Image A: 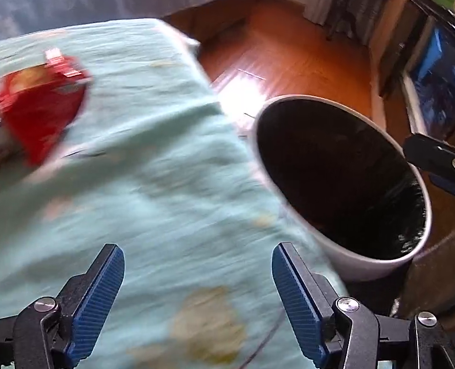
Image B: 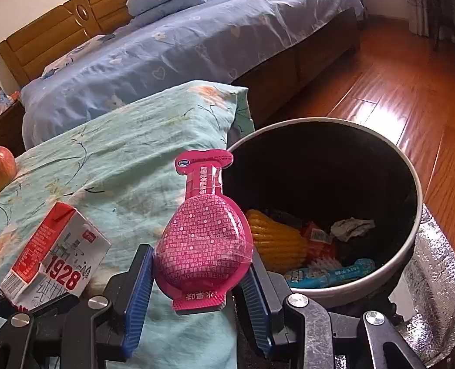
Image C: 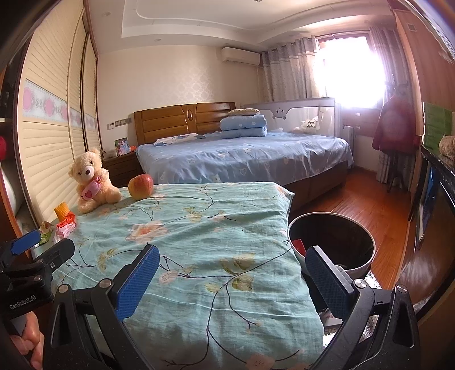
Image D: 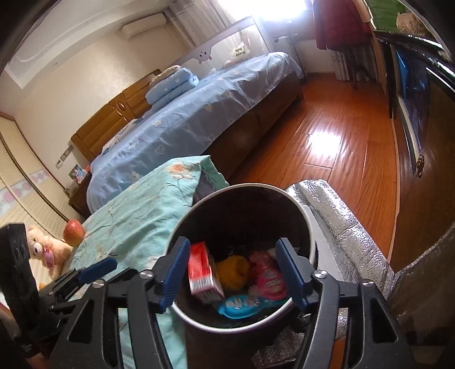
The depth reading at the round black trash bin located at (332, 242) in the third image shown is 0.387 m.
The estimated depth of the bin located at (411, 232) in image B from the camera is 0.160 m.
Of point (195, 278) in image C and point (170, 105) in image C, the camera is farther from point (170, 105) in image C.
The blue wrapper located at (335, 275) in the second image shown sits 0.231 m from the camera.
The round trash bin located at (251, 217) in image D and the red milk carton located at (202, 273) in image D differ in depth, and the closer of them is the red milk carton.
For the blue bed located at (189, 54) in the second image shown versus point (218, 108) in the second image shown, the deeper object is the blue bed located at (189, 54) in the second image shown.
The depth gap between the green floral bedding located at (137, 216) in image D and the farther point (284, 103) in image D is 0.889 m.
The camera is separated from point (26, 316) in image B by 0.058 m.
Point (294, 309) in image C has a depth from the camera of 0.169 m.
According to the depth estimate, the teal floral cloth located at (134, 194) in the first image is 0.166 m from the camera.
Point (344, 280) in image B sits 0.221 m from the camera.
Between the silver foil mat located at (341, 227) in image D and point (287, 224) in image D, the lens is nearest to point (287, 224) in image D.
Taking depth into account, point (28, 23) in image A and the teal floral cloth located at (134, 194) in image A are 0.468 m apart.
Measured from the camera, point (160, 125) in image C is 2.351 m away.
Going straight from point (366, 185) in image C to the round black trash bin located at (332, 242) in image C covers 1.838 m.
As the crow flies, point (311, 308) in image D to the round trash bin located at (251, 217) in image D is 0.223 m.
